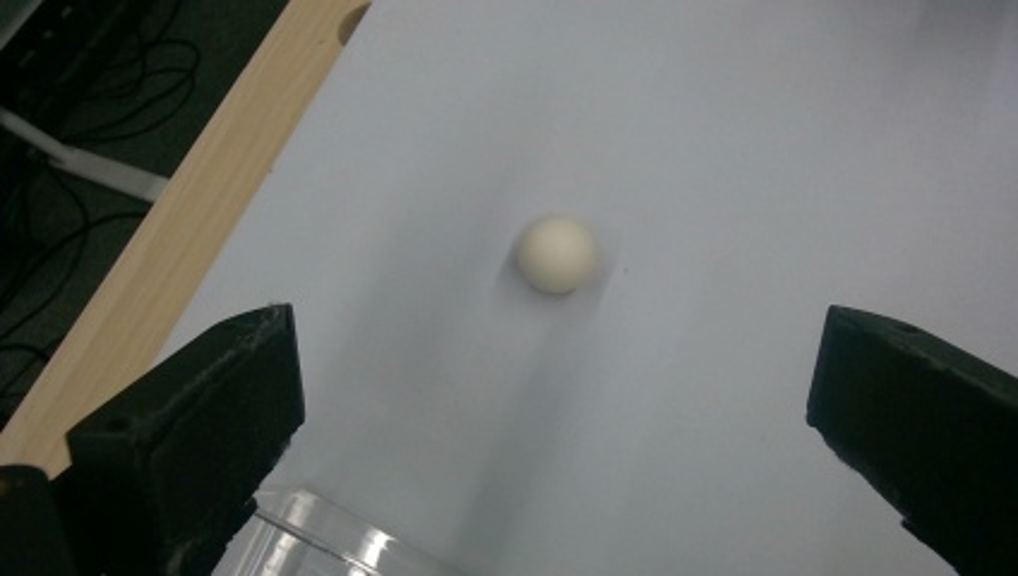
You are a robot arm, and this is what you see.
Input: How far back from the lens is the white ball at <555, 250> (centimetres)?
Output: Approx. 25.6 cm.
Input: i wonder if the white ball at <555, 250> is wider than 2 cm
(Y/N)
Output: Y.
